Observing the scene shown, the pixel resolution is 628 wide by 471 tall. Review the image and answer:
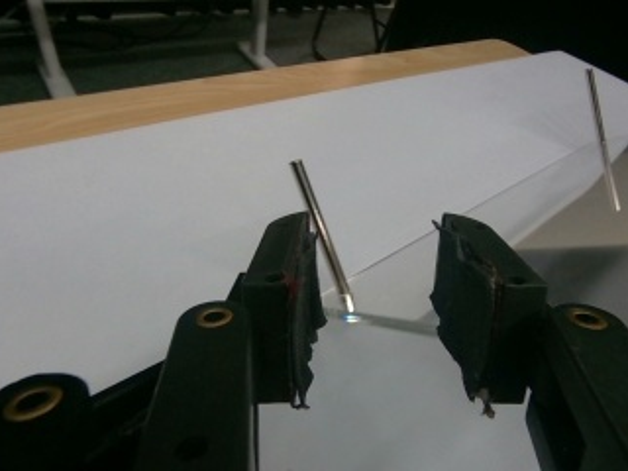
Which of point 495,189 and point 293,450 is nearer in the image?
point 293,450

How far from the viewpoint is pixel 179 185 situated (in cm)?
25.3

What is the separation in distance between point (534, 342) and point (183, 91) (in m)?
0.362

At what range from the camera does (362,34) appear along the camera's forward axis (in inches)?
93.25

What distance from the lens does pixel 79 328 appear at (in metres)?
0.181

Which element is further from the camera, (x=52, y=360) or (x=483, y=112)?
(x=483, y=112)

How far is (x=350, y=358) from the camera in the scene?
189mm

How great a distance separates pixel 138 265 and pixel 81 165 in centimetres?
8.7

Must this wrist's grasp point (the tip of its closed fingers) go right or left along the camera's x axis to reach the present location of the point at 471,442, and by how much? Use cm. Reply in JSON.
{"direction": "right", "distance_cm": 4.9}

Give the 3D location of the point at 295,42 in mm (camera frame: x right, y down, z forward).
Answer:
(-93, -985, 2174)

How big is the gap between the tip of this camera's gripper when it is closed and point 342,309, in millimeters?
98

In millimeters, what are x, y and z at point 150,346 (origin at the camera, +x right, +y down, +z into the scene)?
(-67, 46, 179)

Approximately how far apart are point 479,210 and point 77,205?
9.46 inches

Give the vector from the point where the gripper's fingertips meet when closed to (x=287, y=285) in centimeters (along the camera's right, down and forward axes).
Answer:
(-2.0, 0.1, -3.7)

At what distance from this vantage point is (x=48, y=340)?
0.175 meters

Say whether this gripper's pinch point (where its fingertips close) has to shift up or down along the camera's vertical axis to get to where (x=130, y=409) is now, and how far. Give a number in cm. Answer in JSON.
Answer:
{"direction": "down", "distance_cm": 1.9}

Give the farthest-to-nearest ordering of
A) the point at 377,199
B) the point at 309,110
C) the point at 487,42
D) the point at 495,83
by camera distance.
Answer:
the point at 487,42
the point at 495,83
the point at 309,110
the point at 377,199

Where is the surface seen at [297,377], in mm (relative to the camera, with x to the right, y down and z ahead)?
(-3, 27, 80)

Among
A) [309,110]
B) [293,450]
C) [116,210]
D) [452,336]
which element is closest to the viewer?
[452,336]

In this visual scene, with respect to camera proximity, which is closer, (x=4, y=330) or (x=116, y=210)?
(x=4, y=330)

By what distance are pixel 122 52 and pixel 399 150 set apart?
1781mm

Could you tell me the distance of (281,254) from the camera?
0.283 feet

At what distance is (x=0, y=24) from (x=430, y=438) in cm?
201.5

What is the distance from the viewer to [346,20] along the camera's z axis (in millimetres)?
2494

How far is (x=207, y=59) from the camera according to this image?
1.806 metres

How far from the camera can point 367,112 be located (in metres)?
0.352
